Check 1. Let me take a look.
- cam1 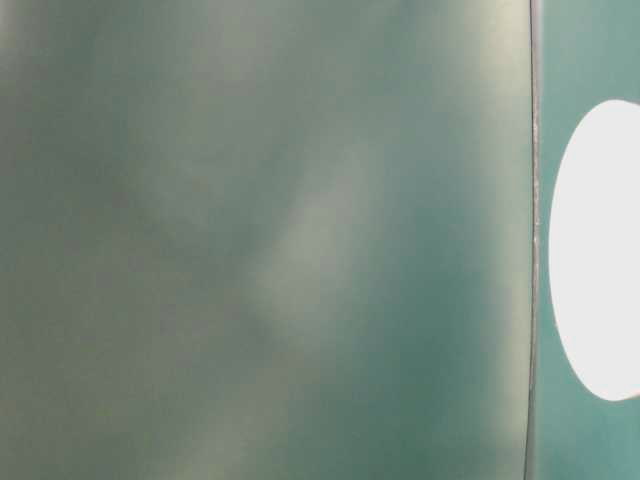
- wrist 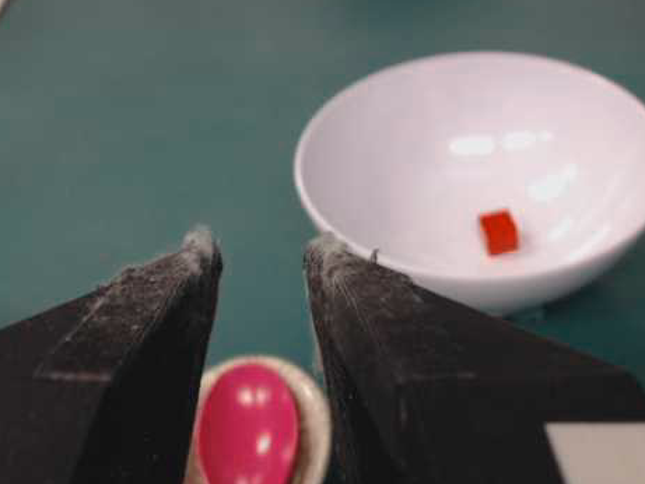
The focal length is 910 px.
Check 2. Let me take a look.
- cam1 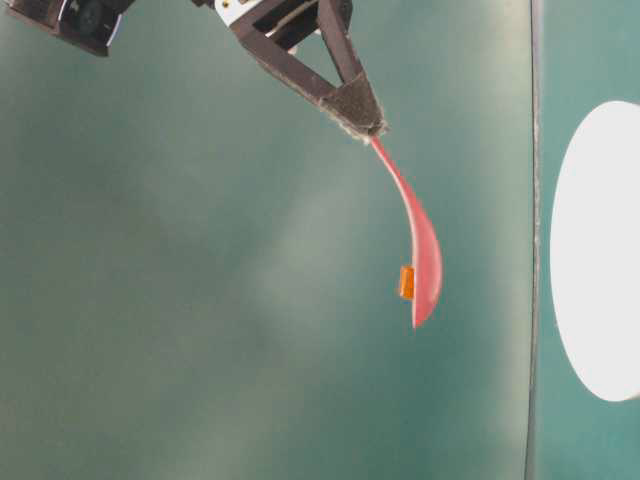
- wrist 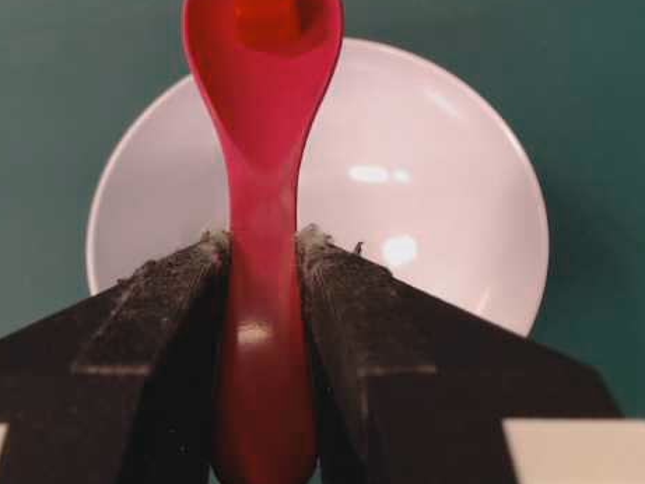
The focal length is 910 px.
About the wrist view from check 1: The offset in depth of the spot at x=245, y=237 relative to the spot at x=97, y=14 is -21.3 centimeters.
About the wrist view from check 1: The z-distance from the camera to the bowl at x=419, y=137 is 45.6 centimeters.
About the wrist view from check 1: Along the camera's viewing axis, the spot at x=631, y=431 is 8.0 centimeters out.
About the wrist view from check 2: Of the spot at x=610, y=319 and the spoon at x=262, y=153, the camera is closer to the spoon at x=262, y=153.
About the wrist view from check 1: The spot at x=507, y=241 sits 42.2 centimeters from the camera.
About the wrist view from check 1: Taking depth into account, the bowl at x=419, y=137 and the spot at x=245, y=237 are 10.1 centimeters apart.
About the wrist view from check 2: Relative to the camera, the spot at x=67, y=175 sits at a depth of 39.5 centimeters.
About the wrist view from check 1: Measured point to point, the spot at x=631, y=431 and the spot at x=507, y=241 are 34.7 centimeters apart.
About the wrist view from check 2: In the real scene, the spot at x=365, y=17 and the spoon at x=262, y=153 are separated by 27.5 centimeters, point to point.
